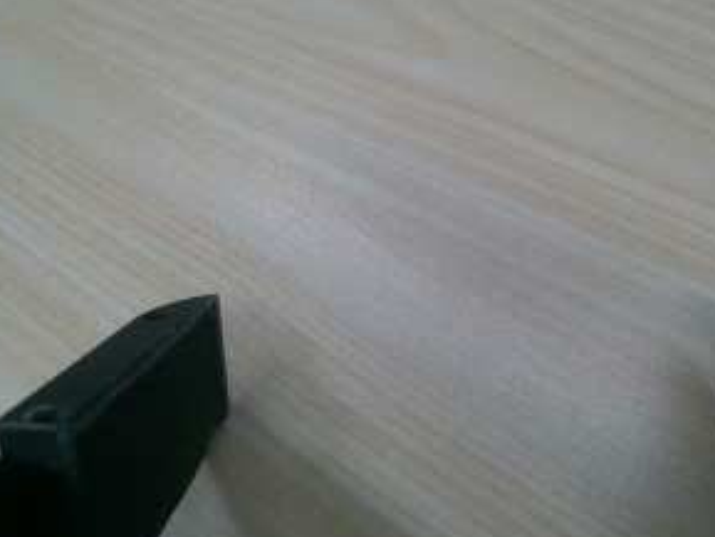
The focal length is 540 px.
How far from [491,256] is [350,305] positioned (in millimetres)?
31

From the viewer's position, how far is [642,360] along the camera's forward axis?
97 millimetres

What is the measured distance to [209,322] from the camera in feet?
0.257

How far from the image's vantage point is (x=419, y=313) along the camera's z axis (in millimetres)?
107

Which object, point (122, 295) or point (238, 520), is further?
point (122, 295)

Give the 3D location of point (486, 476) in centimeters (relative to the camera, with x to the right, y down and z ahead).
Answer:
(2.2, 3.6, 9.1)

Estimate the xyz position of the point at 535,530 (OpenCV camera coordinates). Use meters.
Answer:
(0.030, 0.044, 0.086)

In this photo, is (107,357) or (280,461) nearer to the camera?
(107,357)

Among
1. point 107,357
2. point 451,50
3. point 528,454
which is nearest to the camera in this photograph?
point 107,357

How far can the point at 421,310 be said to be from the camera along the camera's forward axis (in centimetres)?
10.7

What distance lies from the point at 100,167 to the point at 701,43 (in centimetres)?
15.6

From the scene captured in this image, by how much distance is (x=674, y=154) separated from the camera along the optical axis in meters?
0.119

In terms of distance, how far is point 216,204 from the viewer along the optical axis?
0.125m

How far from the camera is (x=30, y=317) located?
0.115 m

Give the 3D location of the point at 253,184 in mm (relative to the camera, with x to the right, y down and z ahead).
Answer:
(-23, -19, 126)

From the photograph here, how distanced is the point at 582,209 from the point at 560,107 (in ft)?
0.100

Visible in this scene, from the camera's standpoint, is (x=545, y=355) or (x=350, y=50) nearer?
(x=545, y=355)

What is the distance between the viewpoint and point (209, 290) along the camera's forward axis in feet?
0.375

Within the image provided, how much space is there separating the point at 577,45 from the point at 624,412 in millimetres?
98

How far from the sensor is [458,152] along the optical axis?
12.5 centimetres

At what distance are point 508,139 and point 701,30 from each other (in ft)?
0.225

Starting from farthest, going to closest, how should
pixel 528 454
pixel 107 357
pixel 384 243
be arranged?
pixel 384 243, pixel 528 454, pixel 107 357
